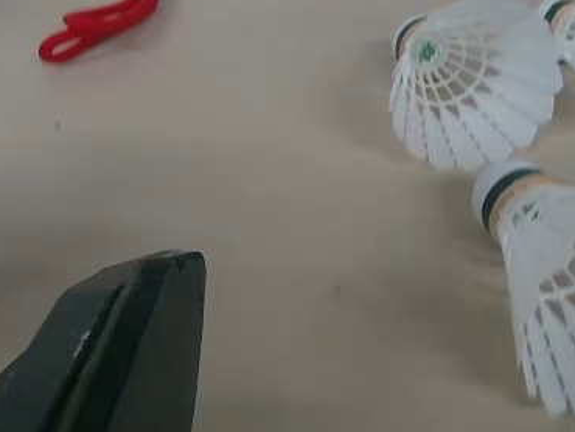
Q: Estimate, in the real 3D scene, the distance from point (x=411, y=367) to point (x=465, y=327).
A: About 2.1 centimetres
Q: camera to point (x=465, y=327) distance pls
A: About 17.0 centimetres
Q: Point (x=358, y=320) and point (x=372, y=148): distance?
A: About 8.4 centimetres
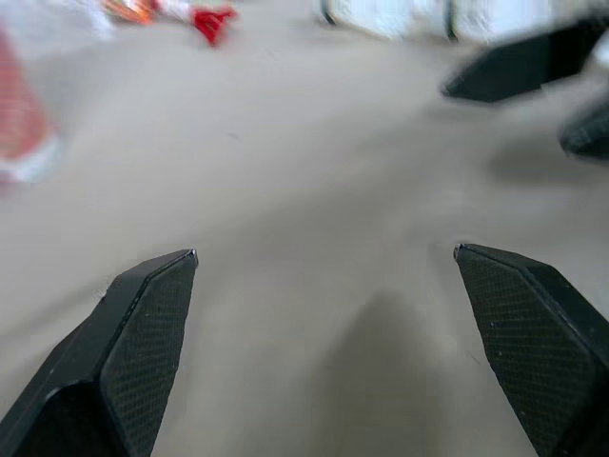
Q: Estimate, in the real 3D scene, the distance from point (x=162, y=312) to point (x=15, y=199).
A: About 11.9 centimetres
Q: camera to point (x=573, y=311) distance pls
A: About 6.3 centimetres
Q: Point (x=502, y=300) and point (x=15, y=185): distance?
A: About 18.7 centimetres
